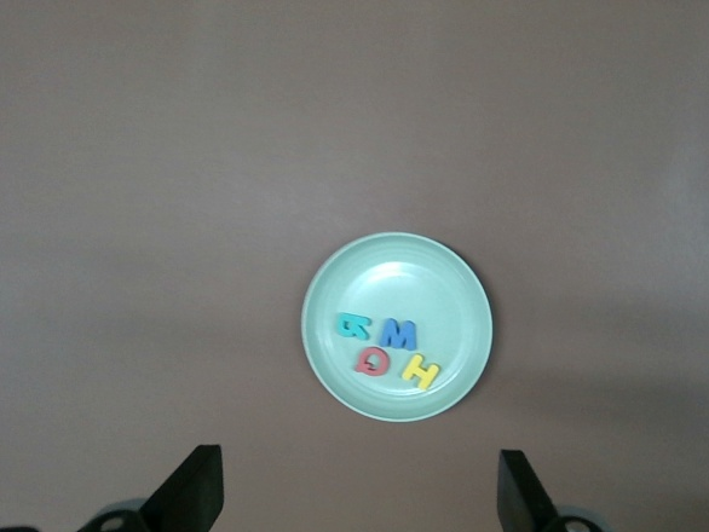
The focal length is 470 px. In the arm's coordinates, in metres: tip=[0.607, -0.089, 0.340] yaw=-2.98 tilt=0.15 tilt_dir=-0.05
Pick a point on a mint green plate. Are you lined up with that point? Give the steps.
Mint green plate: at (399, 277)
Going straight down, the gripper lands at: (429, 334)
Gap right in the image ≈ -0.031 m
Gap up in the image ≈ 0.062 m
Image right, in the arm's axes = (cos(yaw), sin(yaw)) = (cos(-2.98), sin(-2.98)) = (-0.987, -0.161)
Image up, in the arm's axes = (-sin(yaw), cos(yaw)) = (0.161, -0.987)
Move = gap right × image right + gap up × image up = -0.031 × (-0.987, -0.161) + 0.062 × (0.161, -0.987) = (0.041, -0.056) m
New position = tip + move = (0.607, -0.089) + (0.041, -0.056) = (0.648, -0.145) m
Distance to move = √(0.041² + (-0.056)²) = 0.069 m
Lined up (within 0.02 m)? 0.069 ≥ 0.02, so no
